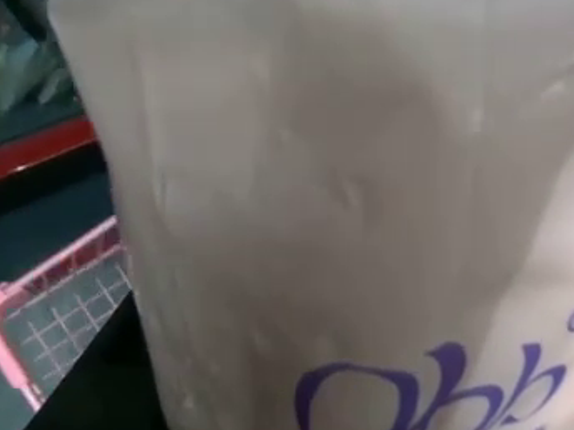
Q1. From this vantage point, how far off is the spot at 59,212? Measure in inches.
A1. ~43 in

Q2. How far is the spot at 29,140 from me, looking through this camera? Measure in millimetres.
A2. ~734 mm

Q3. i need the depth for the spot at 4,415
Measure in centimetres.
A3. ~108 cm

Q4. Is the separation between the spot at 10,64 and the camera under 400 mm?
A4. No

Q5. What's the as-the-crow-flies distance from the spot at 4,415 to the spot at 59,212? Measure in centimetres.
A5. ~39 cm

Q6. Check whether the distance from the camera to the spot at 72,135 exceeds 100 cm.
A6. No

